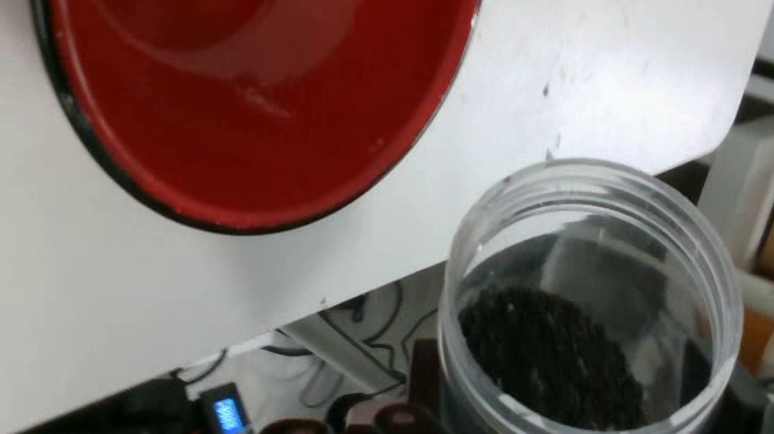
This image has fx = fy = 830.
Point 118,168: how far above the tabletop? Its height is 6.1 centimeters.
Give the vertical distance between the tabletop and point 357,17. It's 2.8 centimeters up.
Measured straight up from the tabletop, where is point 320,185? It's 5.5 centimeters up.
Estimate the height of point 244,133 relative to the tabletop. It's 3.1 centimeters up.
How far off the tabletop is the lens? It's 24.1 centimeters up.
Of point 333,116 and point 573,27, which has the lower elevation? Point 573,27 is lower.
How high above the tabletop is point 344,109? It's 3.9 centimeters up.
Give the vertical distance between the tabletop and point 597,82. Its height is 0.0 centimeters.
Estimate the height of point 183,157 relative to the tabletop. Its height is 4.3 centimeters.
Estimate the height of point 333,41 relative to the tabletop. Its height is 2.4 centimeters.
